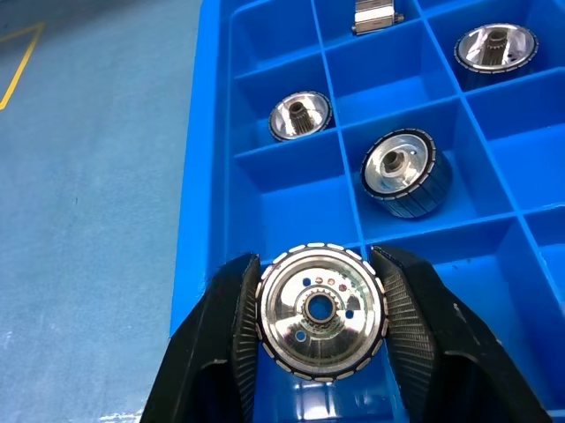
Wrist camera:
A string stretched from point (x=550, y=284) to point (x=57, y=120) would measure 0.37 m.
From the camera's viewpoint, the closer of point (x=274, y=342) and point (x=101, y=217) is point (x=274, y=342).
The distance from the camera to point (x=57, y=120) is 0.31 m.
In this photo, of point (x=406, y=199) and point (x=200, y=330), the more distant one is point (x=406, y=199).
Of the pair point (x=550, y=284) and point (x=187, y=167), the one farther out is point (x=187, y=167).
The Euclidean distance from point (x=187, y=167) to point (x=200, y=330) measures 0.09 m.
